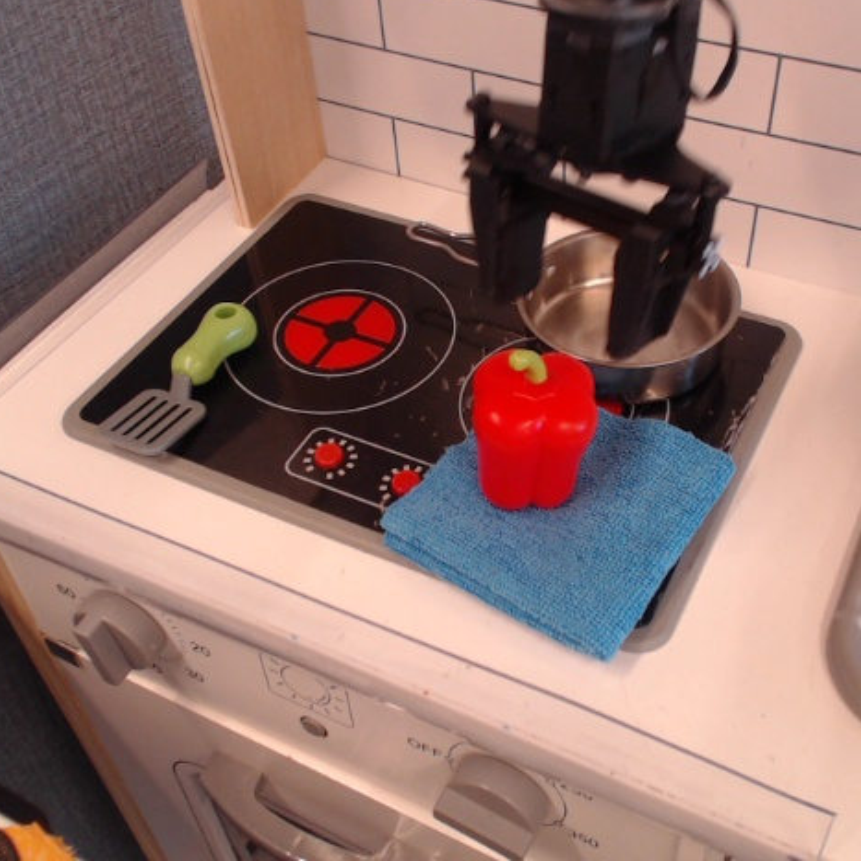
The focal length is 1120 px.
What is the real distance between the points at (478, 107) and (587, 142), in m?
0.050
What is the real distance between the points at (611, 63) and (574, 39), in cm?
1.5
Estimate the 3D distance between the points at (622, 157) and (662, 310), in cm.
5.7
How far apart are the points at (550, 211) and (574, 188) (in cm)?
1.2
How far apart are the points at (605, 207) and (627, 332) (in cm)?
4.1
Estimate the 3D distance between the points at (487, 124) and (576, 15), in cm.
7.1
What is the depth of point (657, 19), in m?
0.328
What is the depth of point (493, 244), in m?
0.391
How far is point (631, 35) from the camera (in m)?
0.332
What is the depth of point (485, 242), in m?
0.393
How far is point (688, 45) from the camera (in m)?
0.359
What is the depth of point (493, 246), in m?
0.391
